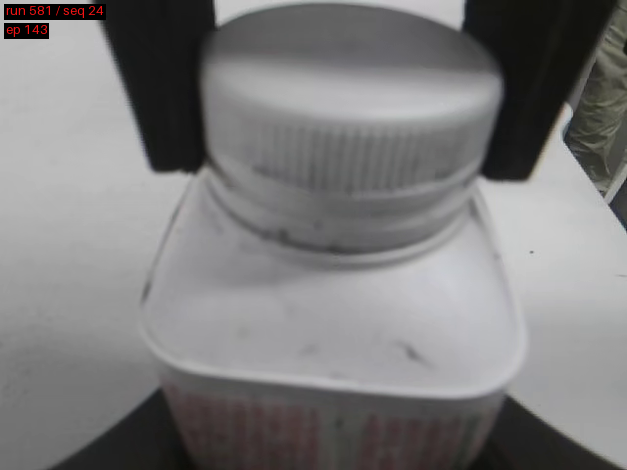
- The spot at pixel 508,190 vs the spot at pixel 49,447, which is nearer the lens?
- The spot at pixel 49,447.
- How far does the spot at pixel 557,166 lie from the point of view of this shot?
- 286 millimetres.
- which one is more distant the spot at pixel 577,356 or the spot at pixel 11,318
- The spot at pixel 577,356.
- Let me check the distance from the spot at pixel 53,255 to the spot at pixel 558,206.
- 234 millimetres.
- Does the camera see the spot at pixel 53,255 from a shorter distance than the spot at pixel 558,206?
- Yes.
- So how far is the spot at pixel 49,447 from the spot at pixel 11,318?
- 43 millimetres.
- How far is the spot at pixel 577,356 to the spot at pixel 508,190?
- 101 millimetres.
